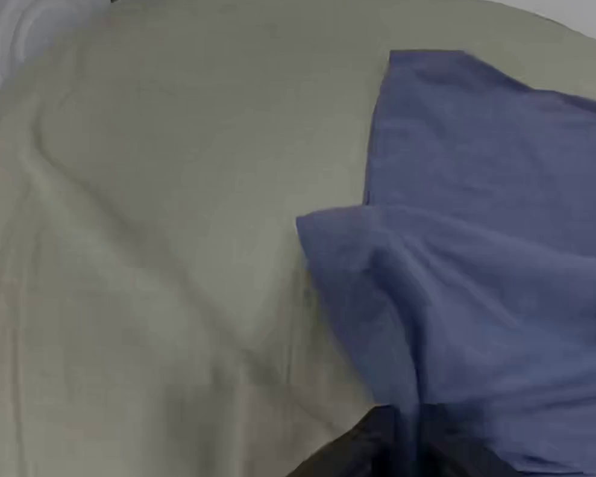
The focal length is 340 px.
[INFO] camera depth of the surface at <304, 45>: 32.8 centimeters.
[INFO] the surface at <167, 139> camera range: 23.3 centimeters.
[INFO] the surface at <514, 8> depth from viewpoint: 65.1 centimeters.
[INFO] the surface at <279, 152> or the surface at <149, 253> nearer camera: The surface at <149, 253>.
